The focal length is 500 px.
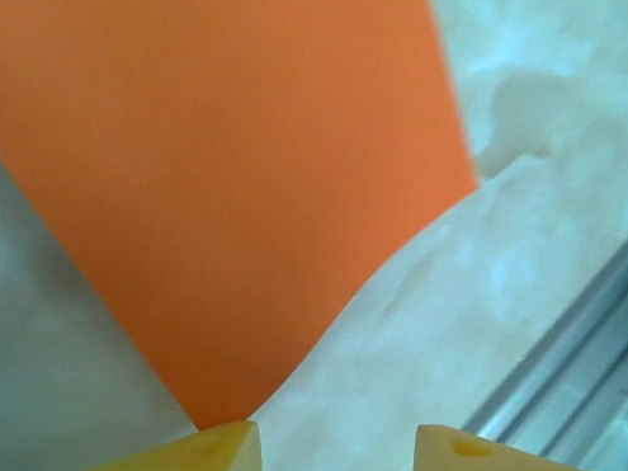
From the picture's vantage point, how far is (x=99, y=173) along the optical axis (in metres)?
0.084

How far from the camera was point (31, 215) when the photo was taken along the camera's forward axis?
81mm

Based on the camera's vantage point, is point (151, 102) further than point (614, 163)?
No

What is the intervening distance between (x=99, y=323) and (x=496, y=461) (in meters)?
0.070

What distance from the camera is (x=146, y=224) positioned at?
0.293ft

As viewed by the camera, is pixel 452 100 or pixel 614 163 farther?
pixel 614 163

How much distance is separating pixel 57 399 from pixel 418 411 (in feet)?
0.305

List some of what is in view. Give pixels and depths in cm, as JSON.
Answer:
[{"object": "orange paper", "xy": [217, 172], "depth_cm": 9.5}]

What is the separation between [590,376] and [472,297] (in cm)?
9.1

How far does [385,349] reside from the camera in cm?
12.7

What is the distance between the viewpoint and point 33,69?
0.254 ft

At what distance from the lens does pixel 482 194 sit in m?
0.137

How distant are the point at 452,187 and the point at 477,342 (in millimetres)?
50

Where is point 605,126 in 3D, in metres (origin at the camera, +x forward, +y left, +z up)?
(0.164, -0.098, 0.037)

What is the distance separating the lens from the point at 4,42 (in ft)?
0.246

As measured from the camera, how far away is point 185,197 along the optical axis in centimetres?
9.2

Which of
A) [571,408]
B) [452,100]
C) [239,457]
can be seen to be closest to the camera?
[239,457]

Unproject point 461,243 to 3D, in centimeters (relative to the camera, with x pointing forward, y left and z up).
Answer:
(13.6, -4.0, -0.2)
